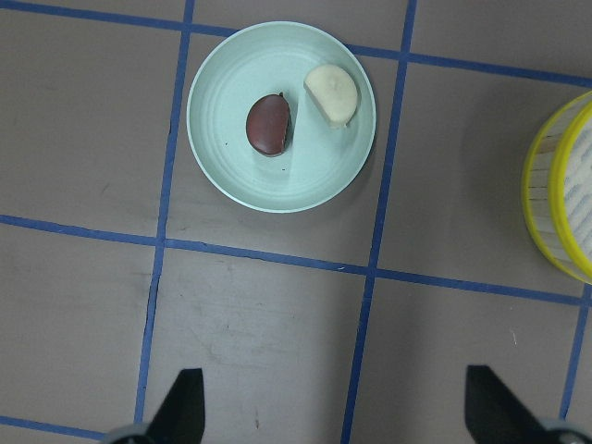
Question: Determine the axial distance between the fingertips and the plate at (278,190).
Answer: about 32 cm

Question: Give me the side offset to the plate at (278,190), measured from the fingertips.
Answer: left: 3 cm

Question: Give the vertical distance between the gripper's pointing direction and the plate at (278,190) in the hand-mounted camera view.
Answer: up: 6 cm

